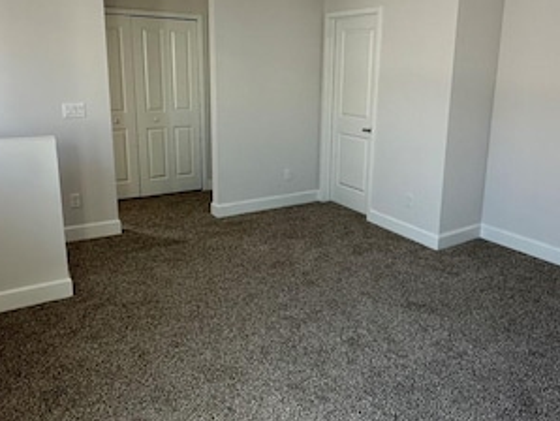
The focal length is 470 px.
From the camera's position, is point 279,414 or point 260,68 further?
point 260,68

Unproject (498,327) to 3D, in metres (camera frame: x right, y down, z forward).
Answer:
(1.33, 0.70, 2.86)

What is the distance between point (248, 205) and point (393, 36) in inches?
87.2

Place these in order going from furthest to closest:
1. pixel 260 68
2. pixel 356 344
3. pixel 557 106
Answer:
1. pixel 260 68
2. pixel 557 106
3. pixel 356 344

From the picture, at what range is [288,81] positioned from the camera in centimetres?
490

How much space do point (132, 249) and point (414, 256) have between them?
234 centimetres

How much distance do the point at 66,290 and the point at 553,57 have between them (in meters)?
3.92

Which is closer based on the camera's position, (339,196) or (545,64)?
(545,64)

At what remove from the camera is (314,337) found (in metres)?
2.78

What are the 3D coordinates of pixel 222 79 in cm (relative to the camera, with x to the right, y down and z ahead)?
(-54, -128, 452)

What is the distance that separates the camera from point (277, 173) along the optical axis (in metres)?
5.12

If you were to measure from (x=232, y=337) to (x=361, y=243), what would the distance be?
5.78 feet

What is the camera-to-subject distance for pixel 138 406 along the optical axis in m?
2.25

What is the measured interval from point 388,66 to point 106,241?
296 centimetres

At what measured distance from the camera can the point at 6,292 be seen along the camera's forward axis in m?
3.10

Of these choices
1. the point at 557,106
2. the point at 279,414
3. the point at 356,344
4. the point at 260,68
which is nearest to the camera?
the point at 279,414

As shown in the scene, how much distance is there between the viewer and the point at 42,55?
3730 mm

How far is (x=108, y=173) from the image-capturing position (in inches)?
167

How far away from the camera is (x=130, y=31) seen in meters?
5.11

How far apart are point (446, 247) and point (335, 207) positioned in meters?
1.43

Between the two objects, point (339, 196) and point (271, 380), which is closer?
point (271, 380)

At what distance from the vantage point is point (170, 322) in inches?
116

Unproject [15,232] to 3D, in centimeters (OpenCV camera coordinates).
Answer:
(-162, 12, 304)
